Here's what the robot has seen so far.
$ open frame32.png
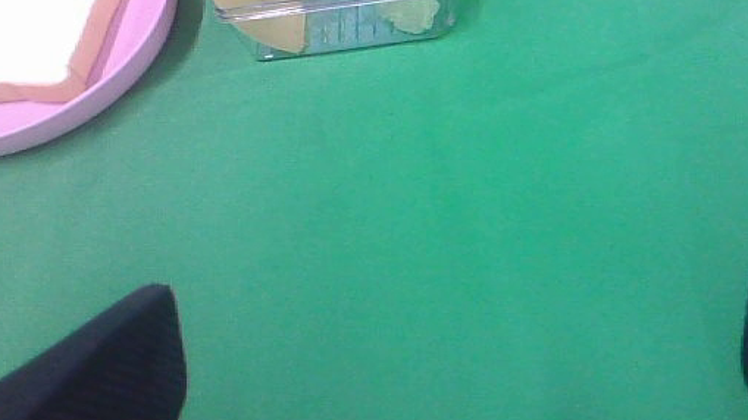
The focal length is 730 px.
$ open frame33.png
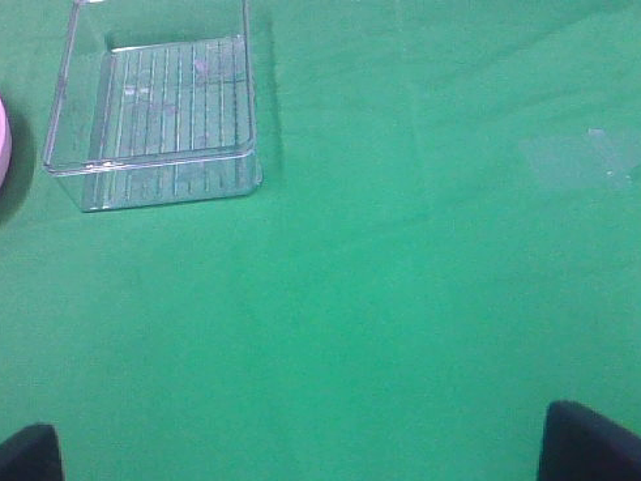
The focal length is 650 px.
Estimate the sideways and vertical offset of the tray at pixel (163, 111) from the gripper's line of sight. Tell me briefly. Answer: Approximately 0.084 metres left and 0.022 metres up.
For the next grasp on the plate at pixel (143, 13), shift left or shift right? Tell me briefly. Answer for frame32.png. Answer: Left, judging by the image.
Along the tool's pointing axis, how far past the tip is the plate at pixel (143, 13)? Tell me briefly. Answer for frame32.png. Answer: Something like 0.371 metres.
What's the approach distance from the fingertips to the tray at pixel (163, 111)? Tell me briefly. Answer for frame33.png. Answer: 0.403 metres or so.
